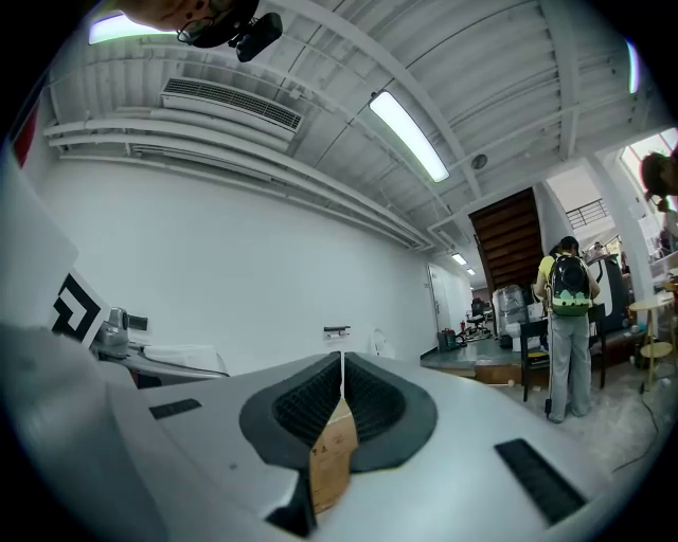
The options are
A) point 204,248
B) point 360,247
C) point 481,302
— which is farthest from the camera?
point 481,302

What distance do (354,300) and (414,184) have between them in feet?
6.23

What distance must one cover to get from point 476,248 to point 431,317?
8.247ft

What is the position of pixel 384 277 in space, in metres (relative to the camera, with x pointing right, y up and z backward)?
(0.691, -0.078, -2.546)

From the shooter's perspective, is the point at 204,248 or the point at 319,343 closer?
the point at 204,248

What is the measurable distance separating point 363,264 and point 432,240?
7.062 ft

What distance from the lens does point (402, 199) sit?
2.40 metres

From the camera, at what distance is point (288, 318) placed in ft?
4.84

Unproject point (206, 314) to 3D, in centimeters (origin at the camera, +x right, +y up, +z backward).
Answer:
(-110.0, -34.0, -104.4)

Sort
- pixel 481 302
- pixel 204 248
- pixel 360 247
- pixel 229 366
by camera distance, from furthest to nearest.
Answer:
pixel 481 302, pixel 360 247, pixel 204 248, pixel 229 366

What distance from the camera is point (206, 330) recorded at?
3.318ft

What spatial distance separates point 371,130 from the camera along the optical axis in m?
1.16

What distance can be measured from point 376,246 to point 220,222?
223.4 cm

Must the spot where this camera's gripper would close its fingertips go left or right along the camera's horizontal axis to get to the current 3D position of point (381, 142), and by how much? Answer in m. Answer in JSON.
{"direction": "right", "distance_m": 0.458}

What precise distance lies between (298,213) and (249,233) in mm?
670

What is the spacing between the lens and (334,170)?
1.85m

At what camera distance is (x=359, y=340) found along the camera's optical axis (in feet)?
6.25

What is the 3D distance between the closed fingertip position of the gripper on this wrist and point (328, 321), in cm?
169.4

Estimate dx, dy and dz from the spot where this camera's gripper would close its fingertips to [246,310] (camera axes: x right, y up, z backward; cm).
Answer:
(-82.9, -27.7, -115.3)

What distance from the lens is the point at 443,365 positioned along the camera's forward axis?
2.25m

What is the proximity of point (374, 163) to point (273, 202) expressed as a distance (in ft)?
4.36

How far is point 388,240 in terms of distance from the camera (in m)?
2.96

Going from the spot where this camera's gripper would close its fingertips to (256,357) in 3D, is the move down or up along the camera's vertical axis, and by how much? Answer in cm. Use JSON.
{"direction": "down", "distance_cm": 67.8}

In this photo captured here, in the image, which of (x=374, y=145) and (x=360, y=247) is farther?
(x=360, y=247)

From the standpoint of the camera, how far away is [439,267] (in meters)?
4.32

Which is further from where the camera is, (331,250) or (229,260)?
(331,250)

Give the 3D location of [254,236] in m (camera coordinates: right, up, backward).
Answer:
(-0.876, 0.369, -1.473)
